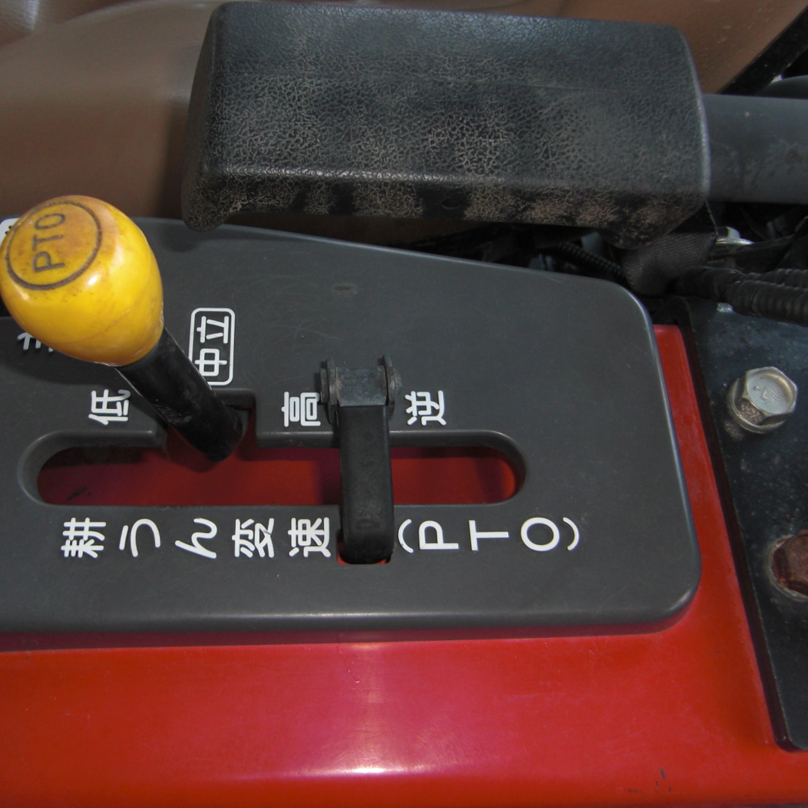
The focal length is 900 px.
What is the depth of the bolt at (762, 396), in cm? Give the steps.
Edges: (726, 399), (796, 399)
Real size ≈ 2.3 cm
Size in pixels = 796 - 726 = 70 px
Depth = focal length × real size / size in pixels = 900 × 2.3 / 70 = 29.6 cm
